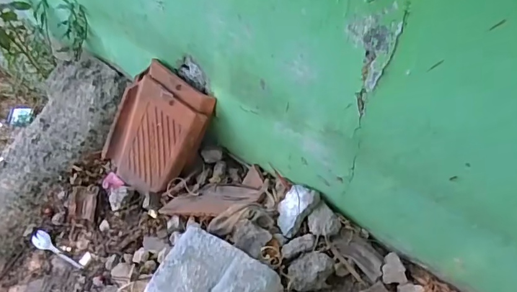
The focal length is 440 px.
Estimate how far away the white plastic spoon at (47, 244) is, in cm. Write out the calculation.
Opposite edges: (36, 228), (78, 268)
True size across the line of sight ≈ 13.5 cm
Size in pixels = sqrt((78 - 36)^2 + (268 - 228)^2) = 58 px
Distance = focal length * true size / size in pixels = 440 * 13.5 / 58 = 102.4 cm
